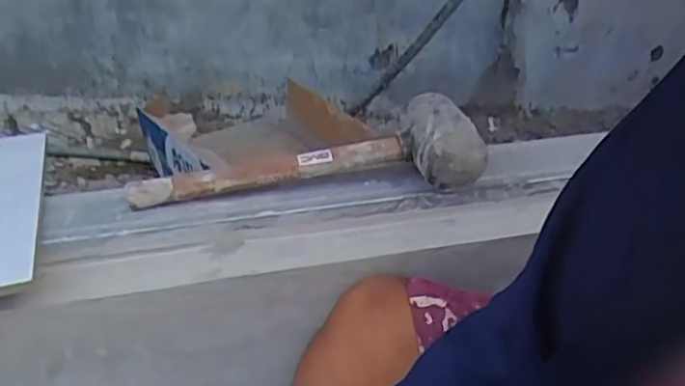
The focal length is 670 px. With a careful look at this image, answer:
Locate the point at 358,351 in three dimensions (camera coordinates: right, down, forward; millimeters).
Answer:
(12, 118, 495)

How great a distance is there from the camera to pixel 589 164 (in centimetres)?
35.9

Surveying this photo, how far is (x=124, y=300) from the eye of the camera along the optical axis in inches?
20.34

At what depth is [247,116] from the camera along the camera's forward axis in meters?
1.217

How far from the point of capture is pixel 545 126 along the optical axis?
1.371 m

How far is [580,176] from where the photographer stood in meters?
0.363

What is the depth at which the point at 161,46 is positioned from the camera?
3.810ft

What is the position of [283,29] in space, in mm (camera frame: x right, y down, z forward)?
(-103, -285, 1163)

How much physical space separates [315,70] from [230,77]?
0.154m

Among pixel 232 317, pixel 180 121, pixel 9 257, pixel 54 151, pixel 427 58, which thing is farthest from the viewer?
pixel 427 58

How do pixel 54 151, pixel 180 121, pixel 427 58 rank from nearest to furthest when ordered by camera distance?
1. pixel 180 121
2. pixel 54 151
3. pixel 427 58

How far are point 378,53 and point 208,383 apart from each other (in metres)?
0.799

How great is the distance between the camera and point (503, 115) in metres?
1.339

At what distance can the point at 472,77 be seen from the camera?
1.335 meters

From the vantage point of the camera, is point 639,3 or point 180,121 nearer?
point 180,121

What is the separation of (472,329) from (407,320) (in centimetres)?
8.1

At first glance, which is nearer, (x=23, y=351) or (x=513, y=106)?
(x=23, y=351)

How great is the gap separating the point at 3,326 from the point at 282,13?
0.780 meters

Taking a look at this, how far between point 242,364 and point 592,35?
1030mm

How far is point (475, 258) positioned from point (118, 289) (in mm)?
292

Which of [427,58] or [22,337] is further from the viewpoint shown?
[427,58]

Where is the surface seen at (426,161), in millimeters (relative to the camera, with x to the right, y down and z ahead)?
(70, -26, 557)

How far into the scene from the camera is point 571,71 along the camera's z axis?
1.329m
